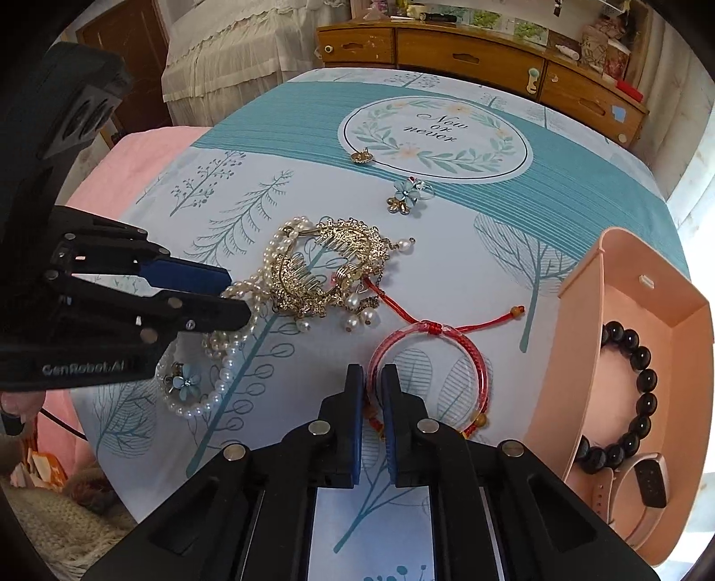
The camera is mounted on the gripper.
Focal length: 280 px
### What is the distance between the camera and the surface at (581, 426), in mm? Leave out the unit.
68

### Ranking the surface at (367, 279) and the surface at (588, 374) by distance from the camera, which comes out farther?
surface at (367, 279)

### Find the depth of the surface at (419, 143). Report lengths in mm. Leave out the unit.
219

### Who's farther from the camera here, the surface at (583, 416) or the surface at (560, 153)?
surface at (560, 153)

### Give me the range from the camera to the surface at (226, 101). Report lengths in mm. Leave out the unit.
1019

